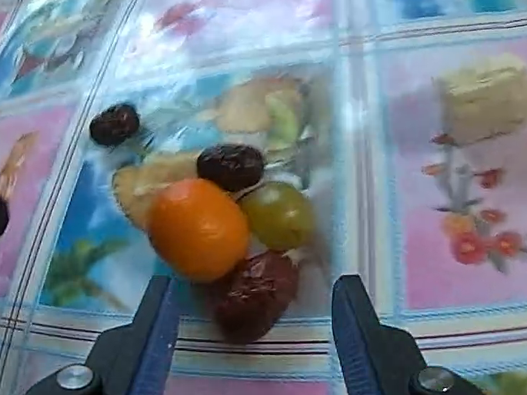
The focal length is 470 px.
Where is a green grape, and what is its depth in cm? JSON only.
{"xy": [277, 207], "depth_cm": 16.0}
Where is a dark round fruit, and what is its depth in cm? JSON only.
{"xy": [234, 166], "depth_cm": 18.4}
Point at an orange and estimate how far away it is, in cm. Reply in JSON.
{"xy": [195, 224], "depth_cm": 15.1}
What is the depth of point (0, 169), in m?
0.255
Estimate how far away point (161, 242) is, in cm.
15.6
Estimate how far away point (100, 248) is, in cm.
19.7
